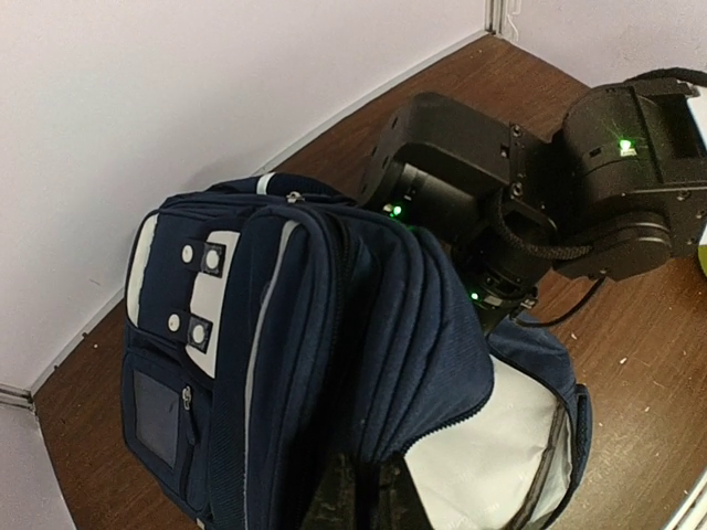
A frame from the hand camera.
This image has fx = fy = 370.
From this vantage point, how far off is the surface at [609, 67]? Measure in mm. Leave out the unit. 478
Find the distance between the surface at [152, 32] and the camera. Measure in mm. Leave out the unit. 305
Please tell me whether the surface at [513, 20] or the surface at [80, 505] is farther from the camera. surface at [513, 20]
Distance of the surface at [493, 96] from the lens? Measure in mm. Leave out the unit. 525
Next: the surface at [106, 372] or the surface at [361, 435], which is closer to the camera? surface at [361, 435]
